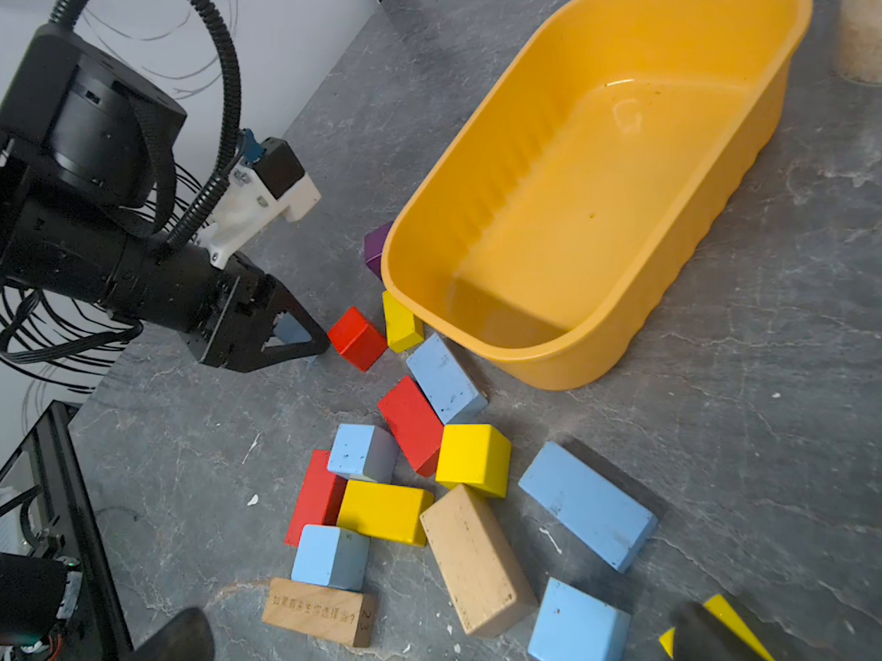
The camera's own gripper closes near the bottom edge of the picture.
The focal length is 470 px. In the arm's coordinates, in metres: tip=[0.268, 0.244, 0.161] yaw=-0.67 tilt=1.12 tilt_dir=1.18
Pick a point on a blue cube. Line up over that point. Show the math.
Blue cube: pixel (578, 626)
Where the gripper would land: (592, 659)
Offset right in the image ~ -0.003 m
Offset up in the image ~ 0.010 m
Image right, in the arm's axes = (cos(yaw), sin(yaw)) = (cos(-0.67), sin(-0.67)) = (0.784, -0.621)
Image up, in the arm's axes = (-sin(yaw), cos(yaw)) = (0.621, 0.784)
Move = offset right * image right + offset up * image up = -0.003 * (0.784, -0.621) + 0.010 * (0.621, 0.784) = (0.004, 0.010) m
Goal = tip + move = (0.268, 0.244) + (0.004, 0.010) = (0.272, 0.254) m
Length of the move = sqrt(0.004**2 + 0.010**2) = 0.011 m
Lined up already (within 0.02 m)? 0.011 < 0.02, so yes
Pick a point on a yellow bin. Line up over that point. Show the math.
Yellow bin: pixel (560, 214)
Where the gripper would land: (592, 659)
Offset right in the image ~ 0.015 m (as if seen from straight overhead; perspective puts the point's pixel left of the landing spot)
Offset up in the image ~ 0.247 m
Image right, in the arm's axes = (cos(yaw), sin(yaw)) = (cos(-0.67), sin(-0.67)) = (0.784, -0.621)
Image up, in the arm's axes = (-sin(yaw), cos(yaw)) = (0.621, 0.784)
Move = offset right * image right + offset up * image up = 0.015 * (0.784, -0.621) + 0.247 * (0.621, 0.784) = (0.165, 0.184) m
Goal = tip + move = (0.268, 0.244) + (0.165, 0.184) = (0.433, 0.428) m
Length of the move = sqrt(0.165**2 + 0.184**2) = 0.247 m
Lined up already (within 0.02 m)? 0.247 >= 0.02, so no
